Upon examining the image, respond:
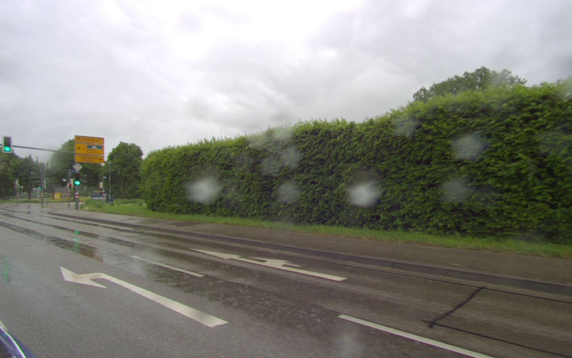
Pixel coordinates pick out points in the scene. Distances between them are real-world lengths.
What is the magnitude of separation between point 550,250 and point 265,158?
9648 mm

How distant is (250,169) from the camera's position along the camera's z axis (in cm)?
1480

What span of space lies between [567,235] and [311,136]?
26.2ft

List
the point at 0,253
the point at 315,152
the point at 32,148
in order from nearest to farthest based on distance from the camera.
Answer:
the point at 0,253 → the point at 315,152 → the point at 32,148

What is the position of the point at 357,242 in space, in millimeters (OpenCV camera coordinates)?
(2518, 2173, 11729)

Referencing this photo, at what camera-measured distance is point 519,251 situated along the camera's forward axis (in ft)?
24.0

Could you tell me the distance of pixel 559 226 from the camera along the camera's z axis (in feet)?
26.0

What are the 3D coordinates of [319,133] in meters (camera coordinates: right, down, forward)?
(1.25, -1.66, 12.69)

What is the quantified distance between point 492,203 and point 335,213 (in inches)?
194

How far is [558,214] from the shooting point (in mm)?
7879

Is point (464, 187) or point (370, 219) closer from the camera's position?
point (464, 187)

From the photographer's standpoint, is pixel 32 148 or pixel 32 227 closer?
pixel 32 227

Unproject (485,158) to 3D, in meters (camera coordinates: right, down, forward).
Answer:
(5.29, -0.52, 8.89)

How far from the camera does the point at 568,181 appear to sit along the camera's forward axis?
7688 millimetres

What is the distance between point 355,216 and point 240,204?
595cm

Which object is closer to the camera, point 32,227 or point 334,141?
point 334,141

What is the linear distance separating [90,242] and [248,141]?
7.27 metres

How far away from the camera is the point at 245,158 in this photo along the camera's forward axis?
580 inches

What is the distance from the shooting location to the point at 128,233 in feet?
41.6

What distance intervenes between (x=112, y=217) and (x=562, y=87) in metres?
20.3

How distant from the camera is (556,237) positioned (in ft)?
27.2

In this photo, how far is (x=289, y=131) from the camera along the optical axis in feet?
43.4

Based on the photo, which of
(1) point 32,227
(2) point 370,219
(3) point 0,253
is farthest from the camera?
(1) point 32,227
